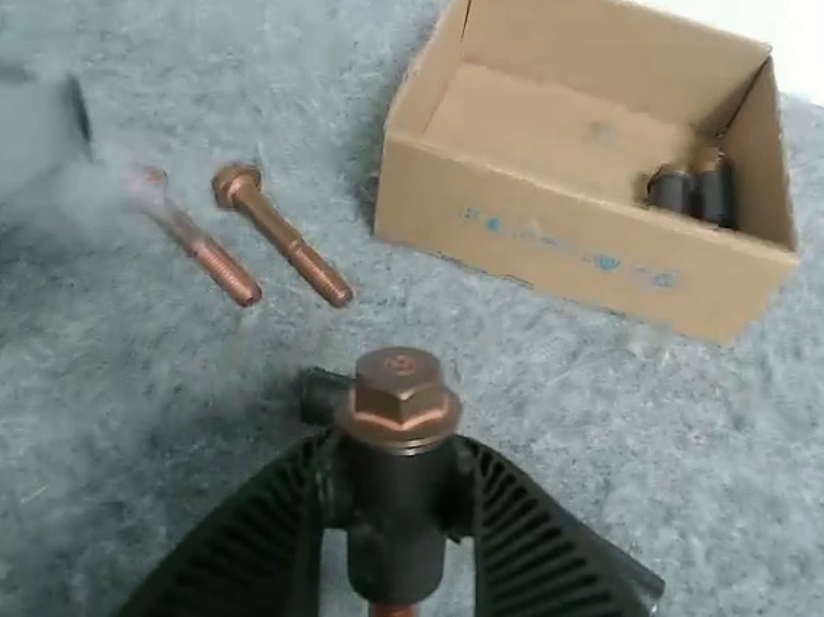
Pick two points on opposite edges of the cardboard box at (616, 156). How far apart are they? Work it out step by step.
Real span ≈ 15.5 cm
Opposite edges: (399, 89), (791, 210)
Span in the image = √((791 − 399)² + (210 − 89)²) = 410 px
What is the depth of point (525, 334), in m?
0.251
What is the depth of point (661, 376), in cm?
24.9
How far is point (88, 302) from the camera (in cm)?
22.8
